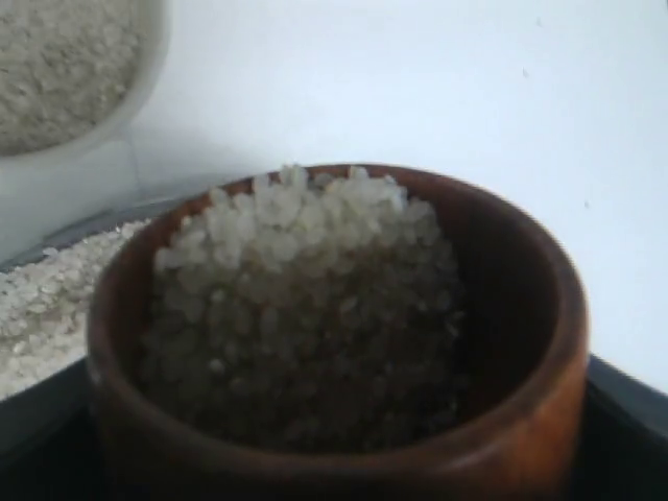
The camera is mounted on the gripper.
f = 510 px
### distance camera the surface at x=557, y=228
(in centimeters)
~32.9 cm

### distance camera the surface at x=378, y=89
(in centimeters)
~29.2 cm

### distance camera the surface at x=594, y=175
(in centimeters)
~34.5 cm

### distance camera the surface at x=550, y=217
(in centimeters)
~32.7 cm

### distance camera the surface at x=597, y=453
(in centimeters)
~7.9 cm

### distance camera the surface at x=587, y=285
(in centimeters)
~33.3 cm

